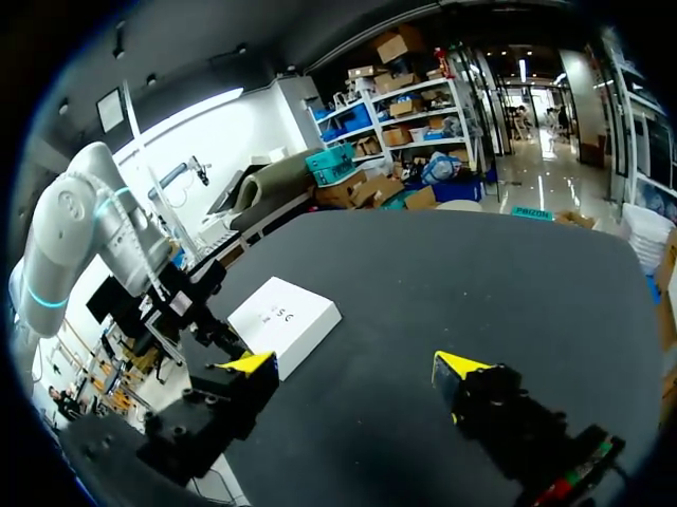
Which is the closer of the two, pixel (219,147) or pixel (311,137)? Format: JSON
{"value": "pixel (219,147)"}
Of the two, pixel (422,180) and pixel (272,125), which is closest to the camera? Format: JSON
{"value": "pixel (422,180)"}
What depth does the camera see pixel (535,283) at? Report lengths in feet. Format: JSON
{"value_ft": 0.9}
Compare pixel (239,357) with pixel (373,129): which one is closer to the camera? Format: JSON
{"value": "pixel (239,357)"}
